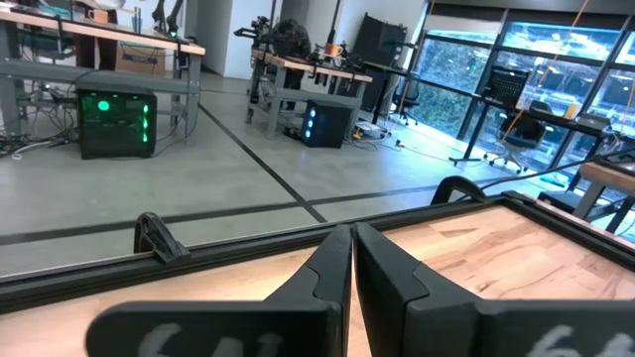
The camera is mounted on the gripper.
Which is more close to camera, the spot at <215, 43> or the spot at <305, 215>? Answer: The spot at <305, 215>
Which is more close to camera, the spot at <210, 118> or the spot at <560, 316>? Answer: The spot at <560, 316>
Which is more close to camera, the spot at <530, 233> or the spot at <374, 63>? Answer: The spot at <530, 233>
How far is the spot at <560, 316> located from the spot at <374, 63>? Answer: Approx. 11.5 feet
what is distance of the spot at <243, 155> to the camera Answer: Approx. 8.9 feet
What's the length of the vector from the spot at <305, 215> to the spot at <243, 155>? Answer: Approx. 3.3 feet
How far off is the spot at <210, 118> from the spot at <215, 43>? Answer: Approx. 7.0 feet
